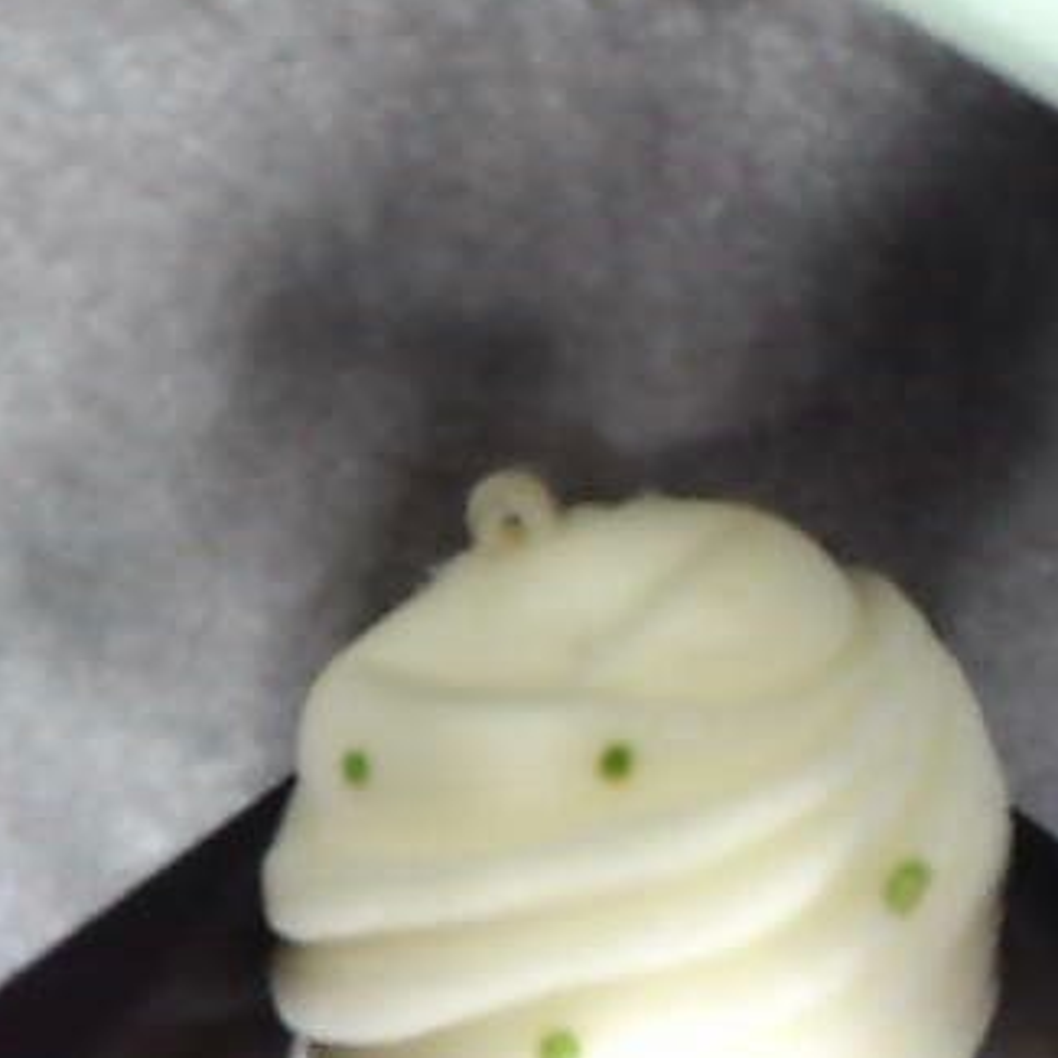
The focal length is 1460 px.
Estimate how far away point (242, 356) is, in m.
0.110
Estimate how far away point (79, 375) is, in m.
0.111
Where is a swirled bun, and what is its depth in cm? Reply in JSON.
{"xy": [642, 874], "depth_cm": 9.1}
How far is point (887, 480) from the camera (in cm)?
11.3
